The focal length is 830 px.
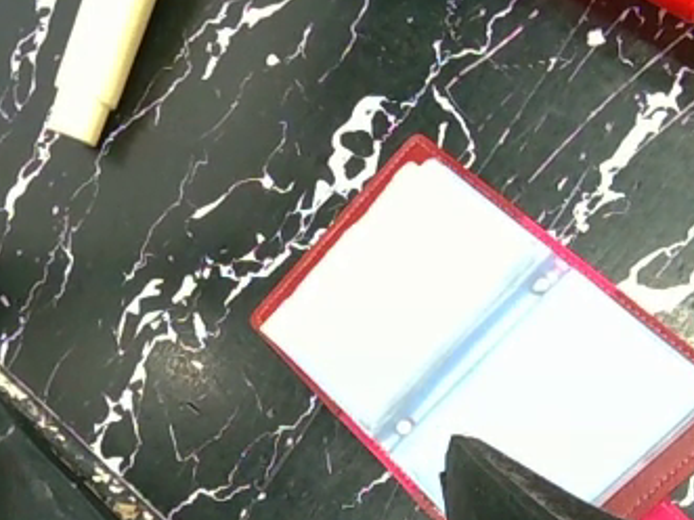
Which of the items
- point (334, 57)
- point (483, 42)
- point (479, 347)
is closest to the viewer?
point (479, 347)

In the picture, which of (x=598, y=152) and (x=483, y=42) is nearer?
(x=598, y=152)

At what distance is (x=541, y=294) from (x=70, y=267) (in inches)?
8.89

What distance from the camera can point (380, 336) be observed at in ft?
1.07

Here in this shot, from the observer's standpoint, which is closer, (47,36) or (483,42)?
(483,42)

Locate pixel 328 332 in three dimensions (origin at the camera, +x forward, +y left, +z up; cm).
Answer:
(33.5, 0.8, -3.0)

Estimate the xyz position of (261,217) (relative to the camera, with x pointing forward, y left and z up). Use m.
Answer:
(0.365, 0.038, 0.019)

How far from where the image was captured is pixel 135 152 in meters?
0.40

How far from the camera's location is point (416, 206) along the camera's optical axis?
336 millimetres

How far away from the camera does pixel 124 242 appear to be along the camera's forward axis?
0.39 m

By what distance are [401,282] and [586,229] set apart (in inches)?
2.73

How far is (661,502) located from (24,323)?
29.7cm

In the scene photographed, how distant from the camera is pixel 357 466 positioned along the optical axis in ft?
1.05

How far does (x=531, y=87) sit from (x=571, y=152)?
31mm

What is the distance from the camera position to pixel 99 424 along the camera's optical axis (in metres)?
0.37

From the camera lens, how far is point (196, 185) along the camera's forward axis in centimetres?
38.2

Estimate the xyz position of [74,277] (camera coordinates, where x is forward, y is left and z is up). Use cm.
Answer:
(39.5, 13.5, -0.8)

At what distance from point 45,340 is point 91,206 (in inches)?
2.79

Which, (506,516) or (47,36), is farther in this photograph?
(47,36)

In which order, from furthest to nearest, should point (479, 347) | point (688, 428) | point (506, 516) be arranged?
point (479, 347)
point (688, 428)
point (506, 516)

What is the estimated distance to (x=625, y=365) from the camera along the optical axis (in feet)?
0.95

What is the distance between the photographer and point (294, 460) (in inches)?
13.03

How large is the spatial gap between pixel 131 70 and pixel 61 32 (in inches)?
2.25
